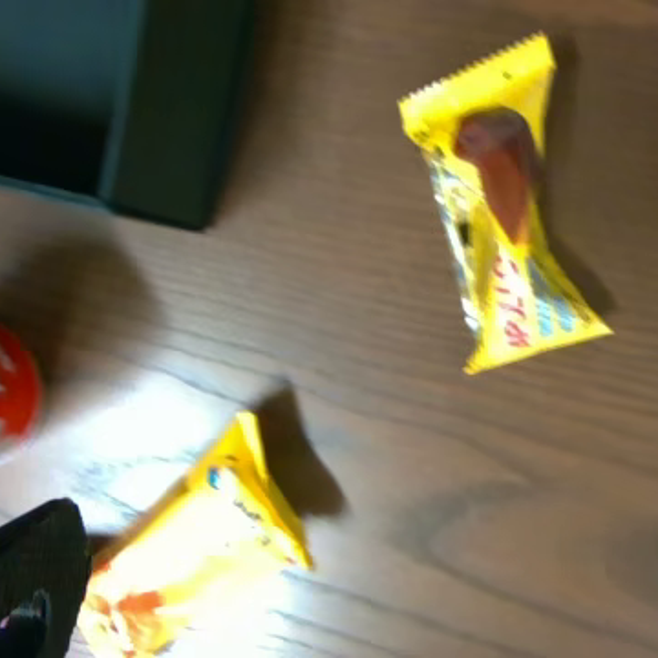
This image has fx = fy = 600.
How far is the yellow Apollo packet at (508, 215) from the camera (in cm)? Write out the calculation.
True size ≈ 10.4 cm
Edge pixels: (471, 67), (543, 350)
Size in pixels = √((543 - 471)² + (350 - 67)²) = 292 px
Distance from the camera = focal length × true size / size in pixels = 600 × 10.4 / 292 = 21.4 cm
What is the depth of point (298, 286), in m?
0.244
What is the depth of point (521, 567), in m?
0.245
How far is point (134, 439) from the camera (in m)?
0.254
